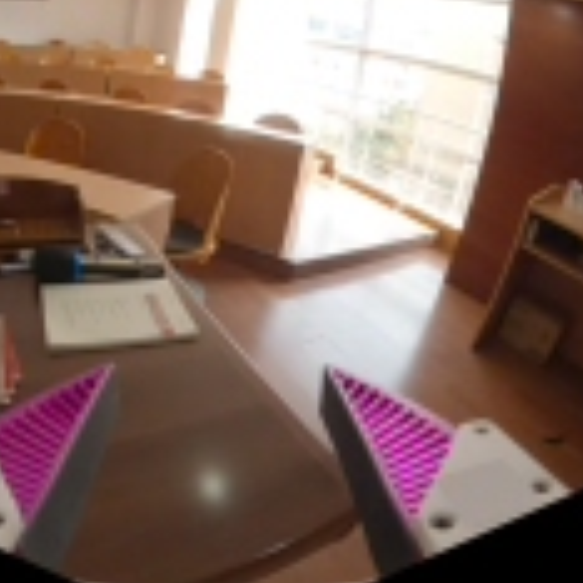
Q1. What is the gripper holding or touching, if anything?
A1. The gripper is open and isn't holding anything.

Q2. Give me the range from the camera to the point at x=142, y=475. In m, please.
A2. 0.47 m

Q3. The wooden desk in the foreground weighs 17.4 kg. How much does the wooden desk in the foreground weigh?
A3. 17.4 kg

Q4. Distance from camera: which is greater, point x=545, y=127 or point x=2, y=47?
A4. Point x=2, y=47

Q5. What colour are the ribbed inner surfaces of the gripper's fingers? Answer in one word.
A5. Pink

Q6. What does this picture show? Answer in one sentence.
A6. A gripper with two pink-lined fingers is over a dark wooden desk with a microphone and a booklet on it, in a lecture hall with curved rows of desks, chairs and a large bright window.

